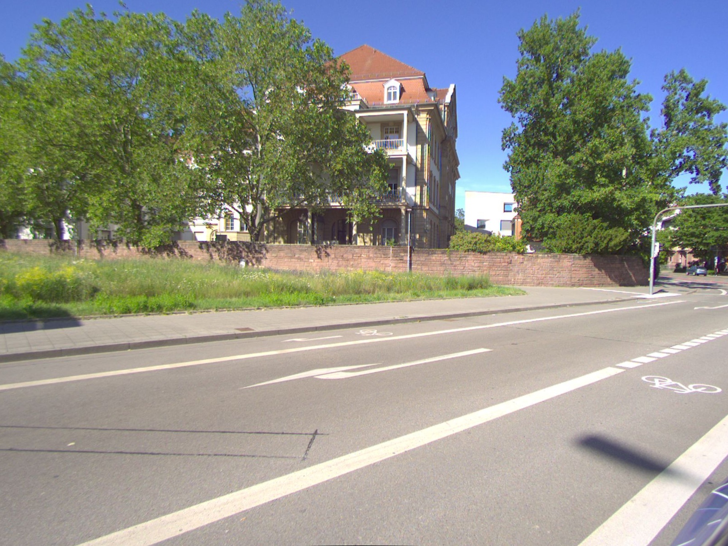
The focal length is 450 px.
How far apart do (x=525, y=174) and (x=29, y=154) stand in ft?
125

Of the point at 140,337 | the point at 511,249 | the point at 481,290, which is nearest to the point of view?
the point at 140,337

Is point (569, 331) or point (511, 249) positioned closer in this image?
point (569, 331)

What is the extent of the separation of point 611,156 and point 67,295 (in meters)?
32.2

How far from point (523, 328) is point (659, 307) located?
33.4ft

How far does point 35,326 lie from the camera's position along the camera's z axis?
8989mm

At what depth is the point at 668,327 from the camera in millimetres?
11694

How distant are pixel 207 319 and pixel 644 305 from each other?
57.3ft

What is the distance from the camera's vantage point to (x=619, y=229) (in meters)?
31.2

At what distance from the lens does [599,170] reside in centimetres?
3447

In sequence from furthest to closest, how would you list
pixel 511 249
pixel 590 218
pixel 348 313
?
1. pixel 590 218
2. pixel 511 249
3. pixel 348 313

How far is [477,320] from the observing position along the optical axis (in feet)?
42.4

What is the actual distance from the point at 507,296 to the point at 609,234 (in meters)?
16.0

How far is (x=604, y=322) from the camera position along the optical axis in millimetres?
12767

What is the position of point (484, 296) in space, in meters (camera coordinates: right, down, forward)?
(5.09, 0.97, 18.98)

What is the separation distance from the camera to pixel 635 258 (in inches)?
1388

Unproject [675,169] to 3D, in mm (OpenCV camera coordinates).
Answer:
(21972, -7072, 31767)

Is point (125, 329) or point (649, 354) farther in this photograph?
point (125, 329)

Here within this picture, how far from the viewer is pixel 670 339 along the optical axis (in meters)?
9.82

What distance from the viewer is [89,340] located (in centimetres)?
793

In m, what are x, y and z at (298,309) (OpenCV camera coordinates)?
(-1.88, 1.01, 13.01)

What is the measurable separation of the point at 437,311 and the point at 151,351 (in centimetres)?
854

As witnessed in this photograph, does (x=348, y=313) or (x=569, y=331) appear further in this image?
(x=348, y=313)
